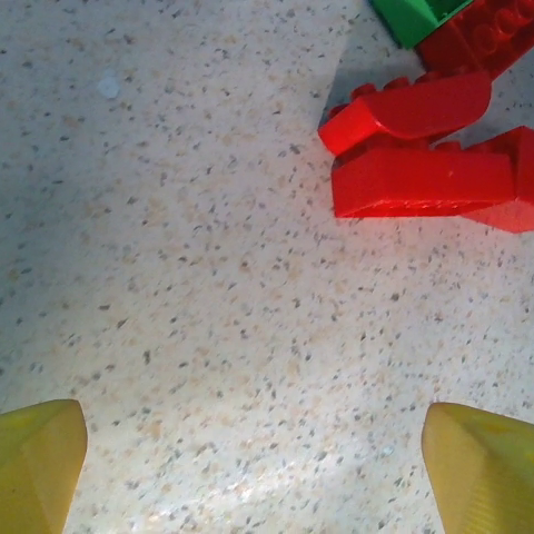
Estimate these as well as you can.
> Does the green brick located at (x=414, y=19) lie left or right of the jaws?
Pretty sure it's right.
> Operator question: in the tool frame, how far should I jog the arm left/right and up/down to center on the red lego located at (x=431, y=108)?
Aligning the claw with the red lego located at (x=431, y=108) in the gripper frame takes 6.4 cm right and 5.3 cm up.
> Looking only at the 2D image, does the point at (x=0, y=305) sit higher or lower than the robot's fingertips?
In the 2D image, the point at (x=0, y=305) appears higher than the robot's fingertips.
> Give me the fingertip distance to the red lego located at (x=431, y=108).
The red lego located at (x=431, y=108) is 13.0 cm away.
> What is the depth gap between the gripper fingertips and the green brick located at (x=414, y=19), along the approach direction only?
Approximately 14.0 cm.
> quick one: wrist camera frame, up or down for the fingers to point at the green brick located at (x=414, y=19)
Up, in the image.
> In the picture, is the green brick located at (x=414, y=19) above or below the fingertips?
The green brick located at (x=414, y=19) appears above the fingertips in the picture.
